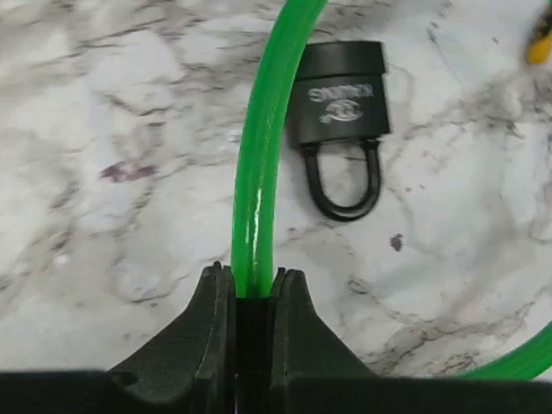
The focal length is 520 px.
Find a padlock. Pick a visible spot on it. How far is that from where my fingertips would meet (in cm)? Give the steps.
Where the fingertips would meet: at (260, 283), depth ≈ 14.9 cm
Padlock: at (339, 104), depth ≈ 25.2 cm
Forward = object depth - fingertip depth = 25.2 - 14.9 = 10.3 cm
Right of the fingertips ≈ 3.4 cm
Down from the fingertips ≈ -7.4 cm
Straight-line distance = sqrt(forward^2 + right^2 + down^2) = sqrt(10.3^2 + 3.4^2 + (-7.4)^2) = 13.1 cm
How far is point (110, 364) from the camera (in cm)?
24.0
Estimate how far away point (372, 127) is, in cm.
25.6
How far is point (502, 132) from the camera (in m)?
0.309
